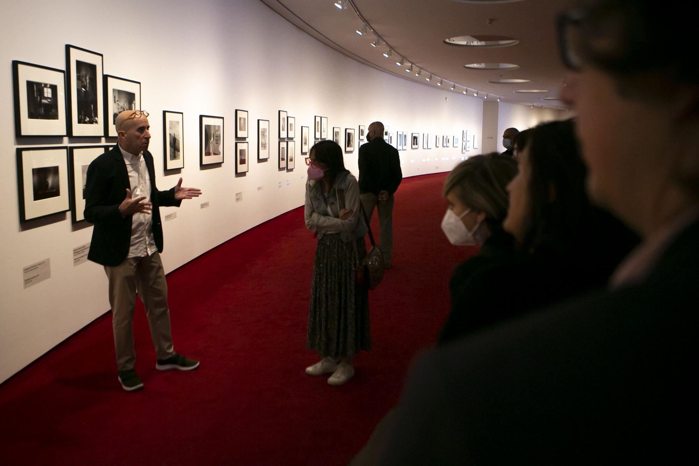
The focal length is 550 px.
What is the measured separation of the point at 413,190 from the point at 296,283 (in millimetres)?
15375

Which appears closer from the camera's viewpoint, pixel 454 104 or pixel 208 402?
pixel 208 402

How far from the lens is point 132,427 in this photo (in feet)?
13.6

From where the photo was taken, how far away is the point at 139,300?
7.23 meters

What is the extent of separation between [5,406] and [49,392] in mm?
355

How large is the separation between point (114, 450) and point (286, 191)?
11867 mm

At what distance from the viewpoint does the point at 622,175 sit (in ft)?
1.78

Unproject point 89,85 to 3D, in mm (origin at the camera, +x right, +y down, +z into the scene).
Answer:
(-2890, -1641, 6086)

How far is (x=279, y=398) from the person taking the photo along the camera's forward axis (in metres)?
4.65

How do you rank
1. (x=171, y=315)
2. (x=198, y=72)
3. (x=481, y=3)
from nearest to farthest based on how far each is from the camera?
(x=171, y=315), (x=198, y=72), (x=481, y=3)

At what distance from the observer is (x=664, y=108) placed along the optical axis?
0.50 metres

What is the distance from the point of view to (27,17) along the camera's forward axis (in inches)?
198

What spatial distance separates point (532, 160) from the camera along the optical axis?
1.65 m

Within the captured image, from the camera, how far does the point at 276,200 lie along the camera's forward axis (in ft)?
48.0

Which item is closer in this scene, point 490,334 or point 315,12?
point 490,334

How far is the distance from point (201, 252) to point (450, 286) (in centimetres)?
861

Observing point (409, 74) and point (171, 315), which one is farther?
point (409, 74)

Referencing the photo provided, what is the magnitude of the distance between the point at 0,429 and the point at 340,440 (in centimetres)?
252

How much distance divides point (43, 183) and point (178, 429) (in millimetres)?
2797

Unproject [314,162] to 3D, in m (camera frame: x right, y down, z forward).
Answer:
(-0.30, -0.60, 4.69)

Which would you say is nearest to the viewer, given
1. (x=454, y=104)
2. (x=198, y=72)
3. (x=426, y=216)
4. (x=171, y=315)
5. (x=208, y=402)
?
(x=208, y=402)

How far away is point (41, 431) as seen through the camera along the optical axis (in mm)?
4066

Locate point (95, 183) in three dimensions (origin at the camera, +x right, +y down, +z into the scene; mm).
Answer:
(-2108, -410, 4531)
